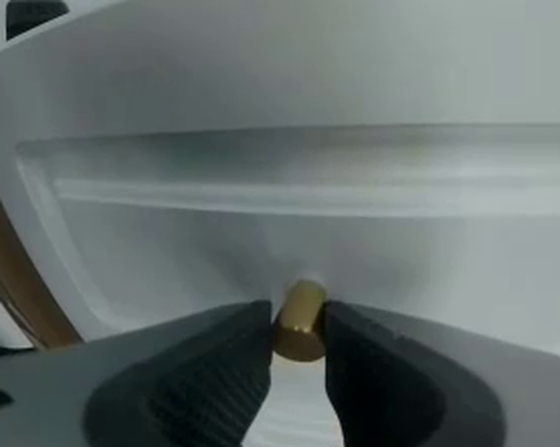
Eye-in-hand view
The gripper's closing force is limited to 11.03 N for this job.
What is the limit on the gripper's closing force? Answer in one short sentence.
The closing force is limited to 11.03 N.
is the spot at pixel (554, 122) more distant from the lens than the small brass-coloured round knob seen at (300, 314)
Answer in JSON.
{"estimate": false}
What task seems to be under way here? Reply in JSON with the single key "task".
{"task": "gripping a knob, probably to open or close a drawer or door"}
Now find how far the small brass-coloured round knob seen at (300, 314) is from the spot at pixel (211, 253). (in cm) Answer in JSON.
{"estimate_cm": 4.1}
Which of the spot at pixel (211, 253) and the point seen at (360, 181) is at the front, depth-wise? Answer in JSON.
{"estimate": "point seen at (360, 181)"}
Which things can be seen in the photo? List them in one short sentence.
In view are two dark gripper fingers, a brass-coloured knob, a white panel with a recessed moulding, and a brown strip at the left edge.
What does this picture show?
A close-up from a gripper's viewpoint shows two dark gripper fingers around a small brass-coloured knob on a white panel.
